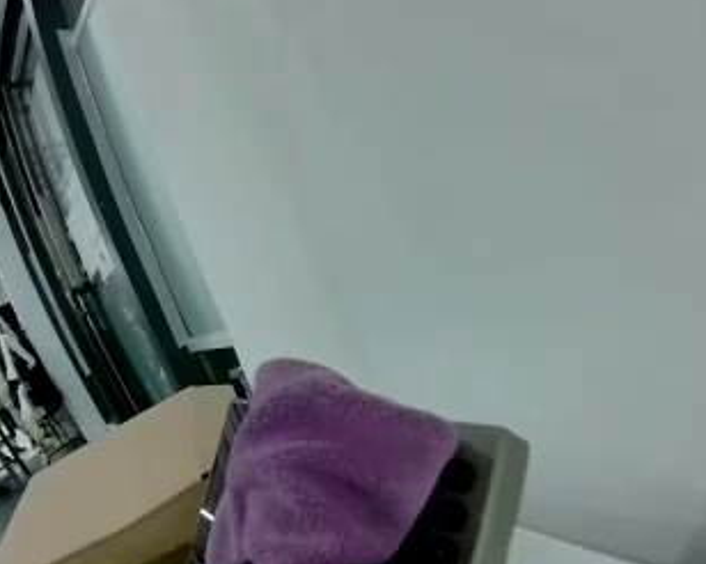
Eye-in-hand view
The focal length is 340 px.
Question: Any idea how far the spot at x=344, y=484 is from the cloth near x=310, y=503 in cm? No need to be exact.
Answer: ~1 centimeter

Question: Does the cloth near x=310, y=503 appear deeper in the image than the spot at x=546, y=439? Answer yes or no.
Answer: No

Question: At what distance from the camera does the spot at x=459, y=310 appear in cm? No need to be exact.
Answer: ~18 centimeters

